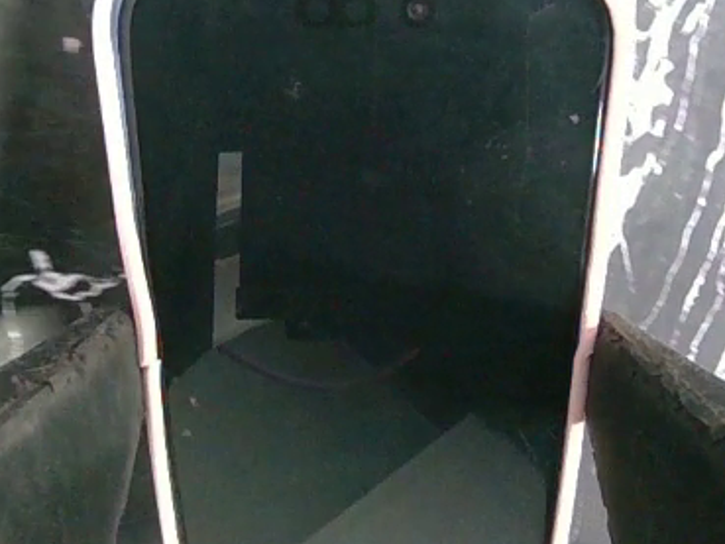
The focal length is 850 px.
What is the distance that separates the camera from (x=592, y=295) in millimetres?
133

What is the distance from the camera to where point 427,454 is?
0.145 meters

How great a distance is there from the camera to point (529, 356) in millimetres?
137

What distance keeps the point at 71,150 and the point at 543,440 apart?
9.5cm

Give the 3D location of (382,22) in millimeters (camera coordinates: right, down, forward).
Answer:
(3, -34, 115)

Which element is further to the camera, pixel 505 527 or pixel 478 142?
pixel 505 527

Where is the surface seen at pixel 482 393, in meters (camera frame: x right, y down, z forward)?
(0.020, 0.020, 0.140)

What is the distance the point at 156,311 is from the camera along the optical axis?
136 mm

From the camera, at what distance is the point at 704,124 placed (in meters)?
0.297

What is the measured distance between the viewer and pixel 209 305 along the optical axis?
13.5cm

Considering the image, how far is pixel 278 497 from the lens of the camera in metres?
0.149

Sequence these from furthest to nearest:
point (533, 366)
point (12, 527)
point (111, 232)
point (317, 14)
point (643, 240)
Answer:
point (643, 240) → point (111, 232) → point (533, 366) → point (317, 14) → point (12, 527)

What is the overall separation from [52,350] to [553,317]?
7.5cm

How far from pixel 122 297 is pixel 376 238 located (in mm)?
45

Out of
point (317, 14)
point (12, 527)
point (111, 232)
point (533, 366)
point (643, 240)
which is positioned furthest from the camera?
point (643, 240)

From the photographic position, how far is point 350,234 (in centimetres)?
13.0

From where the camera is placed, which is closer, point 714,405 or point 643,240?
point 714,405

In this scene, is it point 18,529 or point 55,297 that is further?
point 55,297

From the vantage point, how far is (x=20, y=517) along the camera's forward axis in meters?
0.094

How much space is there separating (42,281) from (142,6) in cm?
6.1

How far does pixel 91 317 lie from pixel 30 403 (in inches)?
1.44

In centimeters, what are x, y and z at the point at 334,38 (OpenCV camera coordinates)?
(-0.4, -3.2, 11.6)

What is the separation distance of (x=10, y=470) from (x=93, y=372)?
27 millimetres
